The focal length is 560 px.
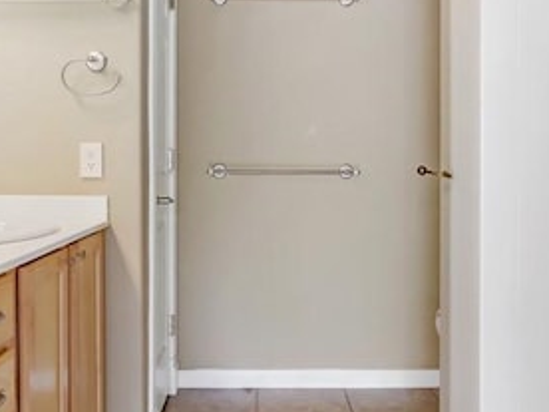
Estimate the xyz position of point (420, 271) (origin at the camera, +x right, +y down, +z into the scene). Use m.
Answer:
(0.67, 0.29, 2.60)

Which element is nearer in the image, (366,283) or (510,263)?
(510,263)

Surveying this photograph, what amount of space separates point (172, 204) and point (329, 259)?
76 cm

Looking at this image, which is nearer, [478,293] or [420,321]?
[478,293]

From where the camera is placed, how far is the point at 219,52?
2.50m

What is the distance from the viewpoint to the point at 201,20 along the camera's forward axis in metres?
2.49

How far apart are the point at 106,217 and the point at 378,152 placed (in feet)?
4.14

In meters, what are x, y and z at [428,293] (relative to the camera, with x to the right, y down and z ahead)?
(0.70, 0.39, 2.61)

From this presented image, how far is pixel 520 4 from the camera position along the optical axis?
1.63 m

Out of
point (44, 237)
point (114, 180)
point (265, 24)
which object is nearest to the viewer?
point (44, 237)

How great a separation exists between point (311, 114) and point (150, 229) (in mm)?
973

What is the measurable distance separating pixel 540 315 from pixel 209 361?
148 cm

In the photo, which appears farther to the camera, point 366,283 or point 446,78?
point 366,283

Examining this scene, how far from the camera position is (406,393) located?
2617 millimetres

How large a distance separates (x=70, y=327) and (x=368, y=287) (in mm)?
1409

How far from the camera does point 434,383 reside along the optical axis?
2647mm

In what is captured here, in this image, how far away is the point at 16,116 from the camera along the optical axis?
188 cm

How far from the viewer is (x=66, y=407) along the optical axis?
5.28ft

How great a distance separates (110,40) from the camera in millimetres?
1847

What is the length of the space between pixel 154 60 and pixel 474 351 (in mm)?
1397

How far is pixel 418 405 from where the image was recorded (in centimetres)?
250

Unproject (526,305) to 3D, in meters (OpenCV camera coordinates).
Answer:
(0.75, 0.29, 1.71)

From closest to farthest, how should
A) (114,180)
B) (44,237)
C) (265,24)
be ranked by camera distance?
(44,237) < (114,180) < (265,24)
